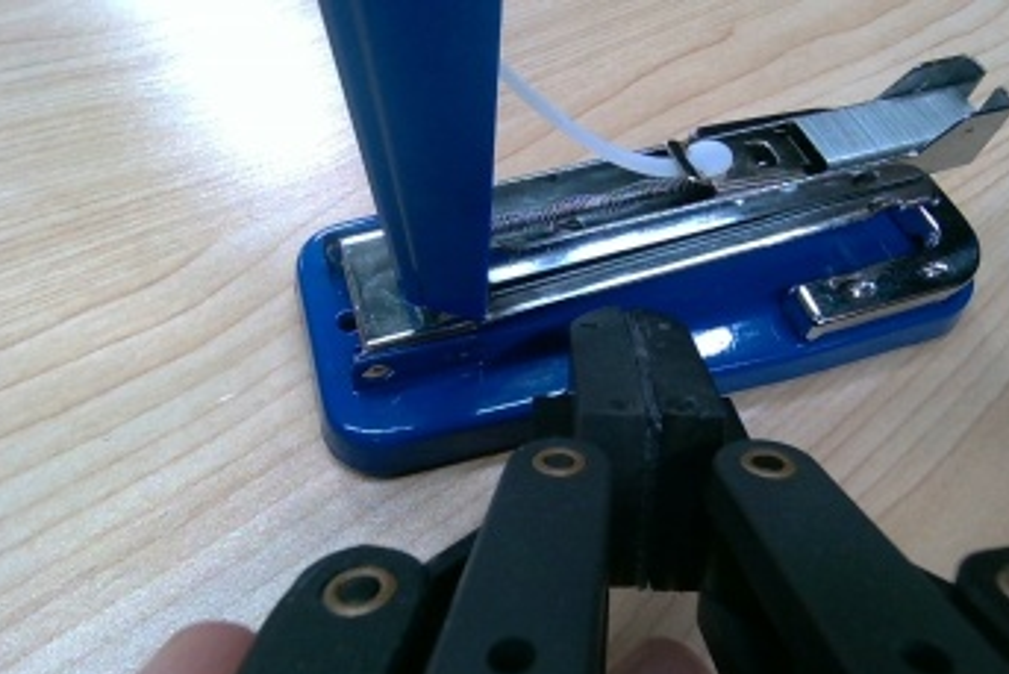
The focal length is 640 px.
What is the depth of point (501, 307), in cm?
10.3
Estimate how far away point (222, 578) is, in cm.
9.5
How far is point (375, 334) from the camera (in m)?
0.10
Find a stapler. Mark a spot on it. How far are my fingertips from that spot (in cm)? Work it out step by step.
Where the fingertips would meet: at (616, 390), depth ≈ 11.2 cm
Stapler: at (804, 251), depth ≈ 11.6 cm
Forward = object depth - fingertip depth = 11.6 - 11.2 = 0.4 cm
Right of the fingertips ≈ 3.5 cm
Down from the fingertips ≈ -2.5 cm
Distance = √(forward² + right² + down²) = √(0.4² + 3.5² + (-2.5)²) = 4.3 cm
